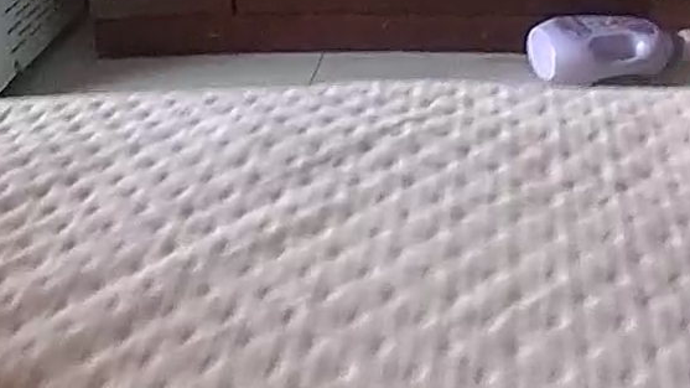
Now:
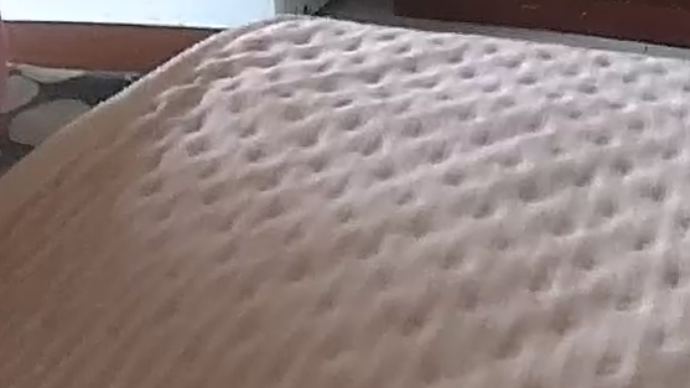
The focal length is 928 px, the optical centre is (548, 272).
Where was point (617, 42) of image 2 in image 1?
[292, 58]
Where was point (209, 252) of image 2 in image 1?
out of view
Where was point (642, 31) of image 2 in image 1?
[316, 41]
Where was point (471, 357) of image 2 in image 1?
out of view
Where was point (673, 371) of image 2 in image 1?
[41, 300]
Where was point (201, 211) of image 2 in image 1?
out of view
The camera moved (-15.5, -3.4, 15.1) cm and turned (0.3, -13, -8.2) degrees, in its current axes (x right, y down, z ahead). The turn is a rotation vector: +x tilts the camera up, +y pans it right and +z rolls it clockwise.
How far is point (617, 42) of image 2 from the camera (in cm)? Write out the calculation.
Same point in image 1: (292, 58)
Lens distortion: too large to triangulate
Depth by eye ≈ 167.8 cm
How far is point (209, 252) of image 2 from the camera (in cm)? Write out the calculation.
Same point in image 1: out of view, so can't triangulate
Depth by eye ≈ 25.5 cm
